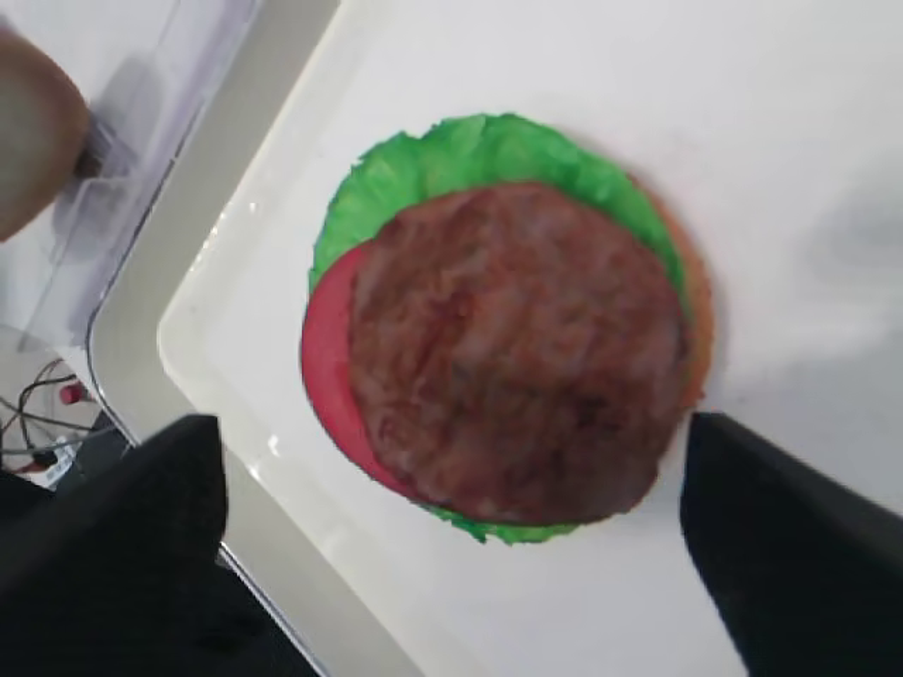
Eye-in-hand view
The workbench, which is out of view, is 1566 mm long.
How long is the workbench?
The workbench is 1566 mm long.
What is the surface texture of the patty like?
The patty has a rough, bumpy surface with uneven brown patches.
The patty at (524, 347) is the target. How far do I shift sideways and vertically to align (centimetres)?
right by 1.5 cm; up by 0.9 cm
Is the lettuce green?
Yes, it's green.
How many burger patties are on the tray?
There is one burger patty on the tray.
